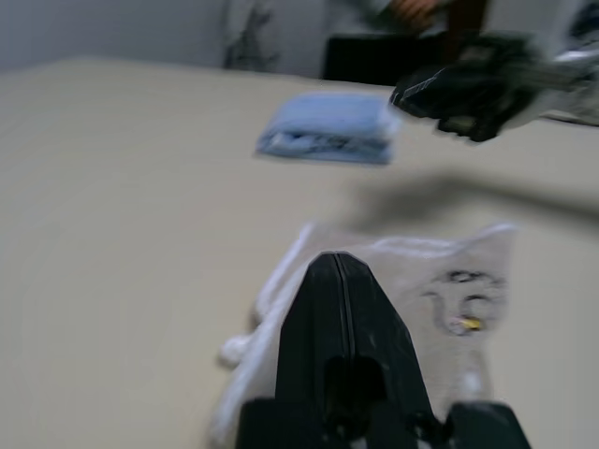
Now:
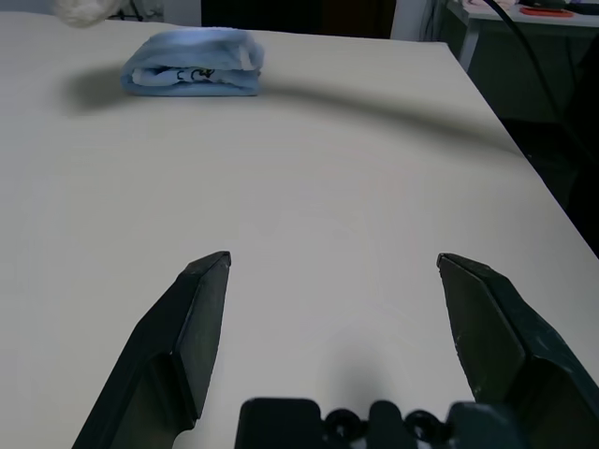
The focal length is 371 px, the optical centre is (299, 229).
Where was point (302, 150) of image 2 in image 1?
[440, 233]
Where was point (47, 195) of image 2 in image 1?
[196, 255]
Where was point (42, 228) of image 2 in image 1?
[191, 291]
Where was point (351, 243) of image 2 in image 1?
[503, 362]
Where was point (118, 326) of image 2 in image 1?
hidden
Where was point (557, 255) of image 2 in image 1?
out of view
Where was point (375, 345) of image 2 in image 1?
out of view
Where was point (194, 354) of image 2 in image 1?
on the gripper
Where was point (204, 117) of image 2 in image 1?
[337, 184]
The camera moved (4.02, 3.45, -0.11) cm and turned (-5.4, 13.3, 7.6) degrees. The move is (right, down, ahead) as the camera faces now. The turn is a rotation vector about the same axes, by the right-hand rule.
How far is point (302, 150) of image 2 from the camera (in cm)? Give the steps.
In image 1: (440, 233)
Lens distortion: small
Corrected for the turn = (440, 233) rotated by (5.4, -13.3, -7.6) degrees = (346, 186)
Disparity in x = 346 - 302 = 44 px
Pixels from centre = 346 - 299 = 47 px
Depth = (focal length * move right - pixels from centre * move ahead) / disparity = (371 * 4.02 - 47 * (-0.11)) / 44 = (1491.42 - (-5.17)) / 44 = 1496.59 / 44 = 34.0 cm
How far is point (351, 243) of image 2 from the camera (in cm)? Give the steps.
In image 1: (503, 362)
Lens distortion: small
Corrected for the turn = (503, 362) rotated by (5.4, -13.3, -7.6) degrees = (410, 294)
Disparity in x = 410 - 351 = 59 px
Pixels from centre = 410 - 299 = 111 px
Depth = (focal length * move right - pixels from centre * move ahead) / disparity = (371 * 4.02 - 111 * (-0.11)) / 59 = (1491.42 - (-12.21)) / 59 = 1503.63 / 59 = 25.5 cm
